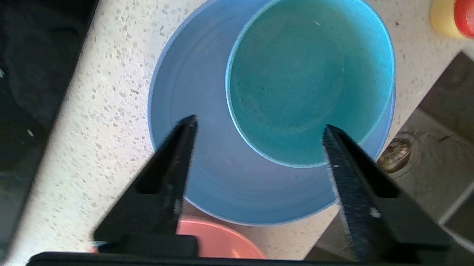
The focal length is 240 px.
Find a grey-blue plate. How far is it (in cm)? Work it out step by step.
Pixel: (207, 173)
Edge pixels: (191, 14), (262, 225)
Apparent size = √((262 − 191)² + (225 − 14)²) = 223 px
Actual size ≈ 17.4 cm
Distance from the camera = focal length × actual size / apparent size = 240 × 17.4 / 223 = 18.7 cm
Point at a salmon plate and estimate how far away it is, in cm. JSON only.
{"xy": [219, 244], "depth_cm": 22.9}
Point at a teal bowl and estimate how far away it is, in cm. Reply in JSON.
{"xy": [307, 81], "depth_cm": 19.9}
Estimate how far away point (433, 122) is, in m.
0.51
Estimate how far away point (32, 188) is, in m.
0.20
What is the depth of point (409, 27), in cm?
20.5
